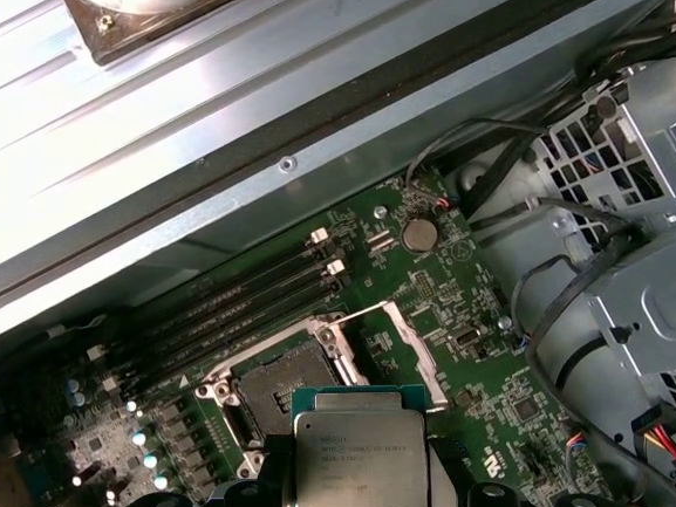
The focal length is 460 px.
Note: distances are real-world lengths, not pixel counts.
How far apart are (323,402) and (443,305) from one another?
0.496ft

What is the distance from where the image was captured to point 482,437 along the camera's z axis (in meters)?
0.279

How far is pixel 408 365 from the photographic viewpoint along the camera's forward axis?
281 millimetres

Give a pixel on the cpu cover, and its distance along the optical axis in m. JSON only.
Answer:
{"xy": [420, 347], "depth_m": 0.276}

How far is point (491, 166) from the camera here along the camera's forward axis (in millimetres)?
297

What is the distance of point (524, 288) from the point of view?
0.967ft

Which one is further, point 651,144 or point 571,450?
point 571,450

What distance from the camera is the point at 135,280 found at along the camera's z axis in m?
0.238

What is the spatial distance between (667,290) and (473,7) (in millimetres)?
211

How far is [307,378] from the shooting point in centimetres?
27.7

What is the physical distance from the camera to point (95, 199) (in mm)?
299

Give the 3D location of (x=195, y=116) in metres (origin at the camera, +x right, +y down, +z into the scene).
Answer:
(-0.094, -0.090, 0.303)

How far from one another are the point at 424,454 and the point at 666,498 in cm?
22.7

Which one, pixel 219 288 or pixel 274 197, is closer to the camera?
pixel 274 197

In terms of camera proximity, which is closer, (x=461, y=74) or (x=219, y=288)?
(x=461, y=74)

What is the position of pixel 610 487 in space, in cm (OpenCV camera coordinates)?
(17.0, 14.6, 28.8)

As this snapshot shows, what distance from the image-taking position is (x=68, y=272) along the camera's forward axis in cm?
13.3

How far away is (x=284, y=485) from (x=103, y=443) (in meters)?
0.210
